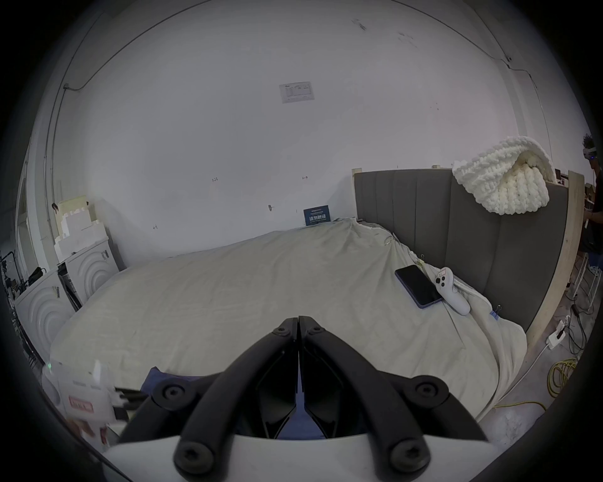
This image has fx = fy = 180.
Who's closer to the camera, the surface at <445, 280> or the surface at <328, 118>?
the surface at <445, 280>
What distance separates the surface at <372, 201> from the camera (centimetres)? A rough figure will do.
about 87 cm
The surface at <291, 161> vs the surface at <312, 314>: how much deeper into the scene is the first (centimetres)? A rough figure will do.
about 68 cm
Depth-wise, which is further back, the surface at <327, 221> or the surface at <418, 238>?
the surface at <327, 221>
